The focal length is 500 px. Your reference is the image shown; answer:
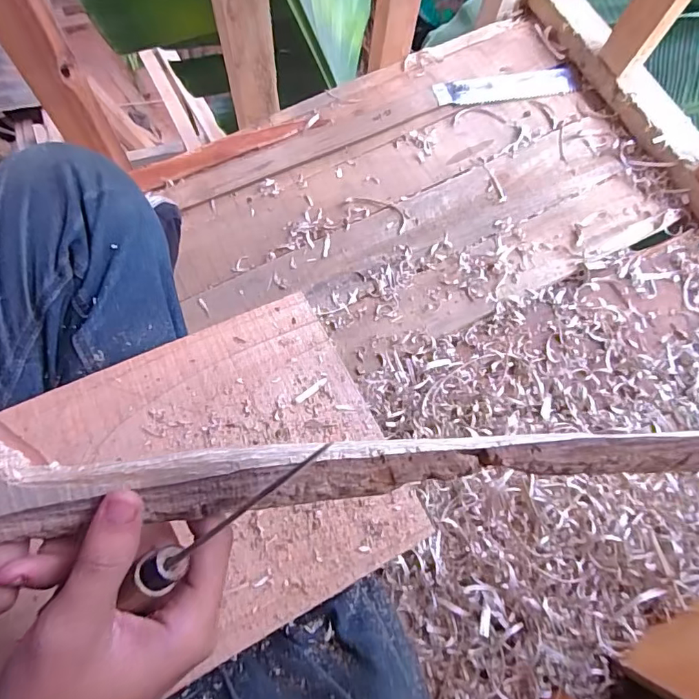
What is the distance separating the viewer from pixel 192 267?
590 millimetres

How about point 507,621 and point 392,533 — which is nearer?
point 392,533

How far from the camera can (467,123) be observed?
0.66 metres

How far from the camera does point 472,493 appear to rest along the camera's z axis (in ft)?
1.68

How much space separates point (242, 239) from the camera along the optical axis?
0.60 m

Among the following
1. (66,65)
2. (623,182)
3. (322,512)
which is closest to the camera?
(322,512)

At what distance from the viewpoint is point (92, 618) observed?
19.1cm

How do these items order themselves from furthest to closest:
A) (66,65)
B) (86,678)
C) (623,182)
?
(623,182) → (66,65) → (86,678)

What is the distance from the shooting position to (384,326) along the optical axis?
0.58 m

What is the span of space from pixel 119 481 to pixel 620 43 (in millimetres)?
716

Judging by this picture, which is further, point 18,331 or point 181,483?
point 18,331

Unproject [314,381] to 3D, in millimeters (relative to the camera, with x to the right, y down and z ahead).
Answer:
(-27, 22, 375)

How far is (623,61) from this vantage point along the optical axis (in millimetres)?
613

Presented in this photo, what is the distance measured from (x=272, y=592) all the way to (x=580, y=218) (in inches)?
21.41

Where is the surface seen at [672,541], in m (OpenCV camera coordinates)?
(0.304, 0.180, 0.502)

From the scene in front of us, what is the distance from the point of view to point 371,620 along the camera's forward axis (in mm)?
327

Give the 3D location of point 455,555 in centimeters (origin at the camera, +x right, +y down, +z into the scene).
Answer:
(10.0, 19.7, 50.3)

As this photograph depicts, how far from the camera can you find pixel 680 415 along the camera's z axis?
557mm

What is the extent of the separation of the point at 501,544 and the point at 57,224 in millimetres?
477

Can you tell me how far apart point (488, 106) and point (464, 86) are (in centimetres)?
4.1

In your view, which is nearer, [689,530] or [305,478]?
[305,478]

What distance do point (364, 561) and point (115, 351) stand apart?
0.754 feet

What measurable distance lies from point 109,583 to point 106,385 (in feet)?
0.62
